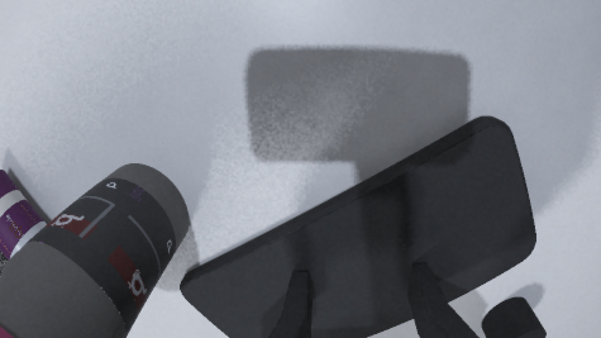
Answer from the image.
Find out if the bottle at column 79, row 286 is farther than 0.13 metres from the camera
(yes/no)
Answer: no
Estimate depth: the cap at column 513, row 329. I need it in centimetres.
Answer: 11.6
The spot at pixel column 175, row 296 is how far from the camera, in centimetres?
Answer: 14.5
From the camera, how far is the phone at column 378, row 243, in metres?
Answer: 0.112
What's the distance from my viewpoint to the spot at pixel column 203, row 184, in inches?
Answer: 4.6
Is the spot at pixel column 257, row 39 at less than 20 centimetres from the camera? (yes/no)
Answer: yes
